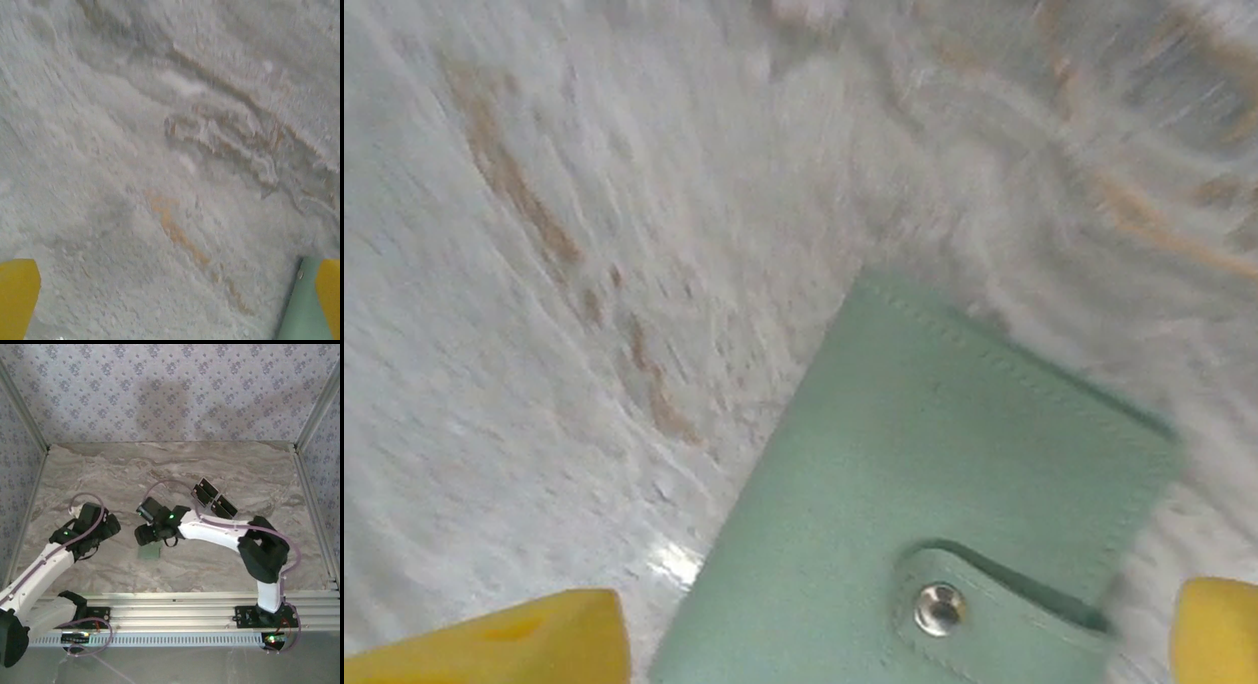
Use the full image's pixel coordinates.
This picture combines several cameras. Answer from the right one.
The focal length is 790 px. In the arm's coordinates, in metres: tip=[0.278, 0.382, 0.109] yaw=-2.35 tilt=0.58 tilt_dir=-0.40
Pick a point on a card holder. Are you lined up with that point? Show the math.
Card holder: pixel (885, 549)
Spot straight below the gripper: (974, 532)
Error right in the image ≈ -0.018 m
Error up in the image ≈ -0.003 m
Image right, in the arm's axes = (cos(yaw), sin(yaw)) = (cos(-2.35), sin(-2.35)) = (-0.703, -0.711)
Image up, in the arm's axes = (-sin(yaw), cos(yaw)) = (0.711, -0.703)
Move = error right × image right + error up × image up = -0.018 × (-0.703, -0.711) + (-0.003) × (0.711, -0.703) = (0.011, 0.015) m
Target = tip + move = (0.278, 0.382) + (0.011, 0.015) = (0.289, 0.397) m
Distance to move = √(0.011² + 0.015²) = 0.019 m
Lined up (within 0.02 m)? 0.019 < 0.02, so yes
